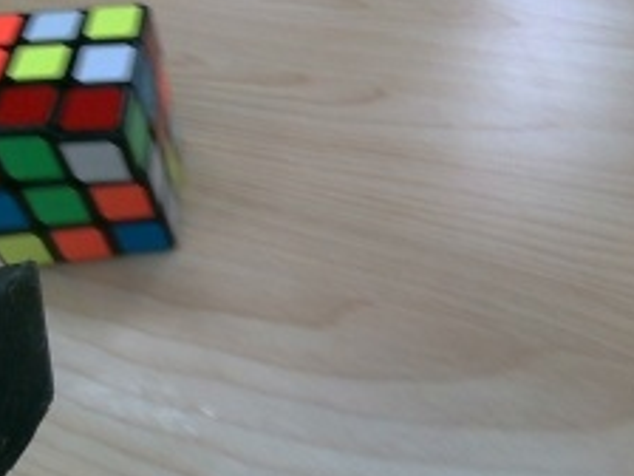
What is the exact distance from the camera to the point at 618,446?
6.42 inches

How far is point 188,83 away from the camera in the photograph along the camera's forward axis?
254 millimetres

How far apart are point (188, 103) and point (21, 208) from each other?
0.090 meters

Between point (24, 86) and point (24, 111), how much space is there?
0.036ft

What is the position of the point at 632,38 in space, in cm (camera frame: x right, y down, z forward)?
(13.4, -8.5, 26.6)

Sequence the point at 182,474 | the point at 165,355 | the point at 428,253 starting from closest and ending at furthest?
the point at 182,474
the point at 165,355
the point at 428,253

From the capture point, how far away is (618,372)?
0.175m

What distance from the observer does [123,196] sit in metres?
0.177

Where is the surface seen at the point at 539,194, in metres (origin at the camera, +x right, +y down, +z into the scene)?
(0.077, -0.015, 0.215)

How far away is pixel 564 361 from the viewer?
17.8 centimetres

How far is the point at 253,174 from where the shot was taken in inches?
8.76

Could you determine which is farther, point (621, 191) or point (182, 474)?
point (621, 191)

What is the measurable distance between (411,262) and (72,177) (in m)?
0.106

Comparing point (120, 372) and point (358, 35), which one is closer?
point (120, 372)

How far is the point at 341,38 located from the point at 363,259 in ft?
0.387

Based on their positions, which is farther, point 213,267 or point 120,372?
point 213,267

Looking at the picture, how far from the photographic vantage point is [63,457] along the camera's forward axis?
162 mm

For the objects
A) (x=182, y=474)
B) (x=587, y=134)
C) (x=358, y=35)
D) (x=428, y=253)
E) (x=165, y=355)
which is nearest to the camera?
(x=182, y=474)

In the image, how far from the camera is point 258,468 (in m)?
0.161

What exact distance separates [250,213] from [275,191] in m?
0.013

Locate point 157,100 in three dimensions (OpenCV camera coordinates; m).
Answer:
(-0.051, -0.043, 0.193)

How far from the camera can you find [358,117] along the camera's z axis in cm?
24.0

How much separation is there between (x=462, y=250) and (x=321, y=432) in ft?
0.248
